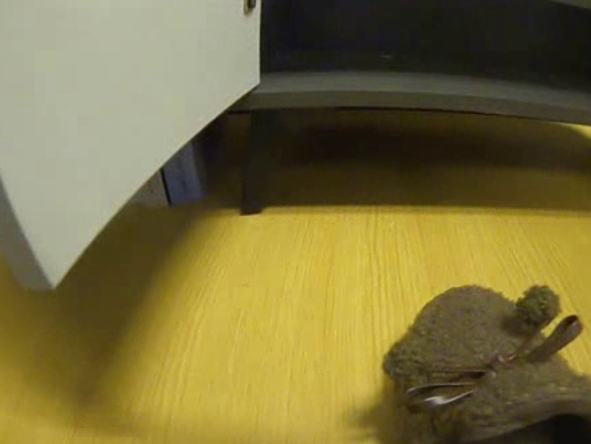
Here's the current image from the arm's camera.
> Looking at this photo, what's the depth of the point at column 105, row 337? Roughly is fine. Tell me briefly.
The camera is 28 centimeters from the point at column 105, row 337.
> Looking at this photo, what's the depth of the point at column 186, row 318? Roughly is fine. Tell me briefly.
The camera is 29 centimeters from the point at column 186, row 318.
> Looking at this photo, what's the depth of the wooden tabletop at column 146, row 385? Roughly is fine. Tell me briefly.
The camera is 24 centimeters from the wooden tabletop at column 146, row 385.
> Looking at this photo, what's the depth of the point at column 355, row 89? Roughly is fine. Tell me briefly.
The camera is 31 centimeters from the point at column 355, row 89.
> Looking at this photo, what's the depth of the point at column 550, row 52? Roughly is fine. Tell me briefly.
The camera is 48 centimeters from the point at column 550, row 52.
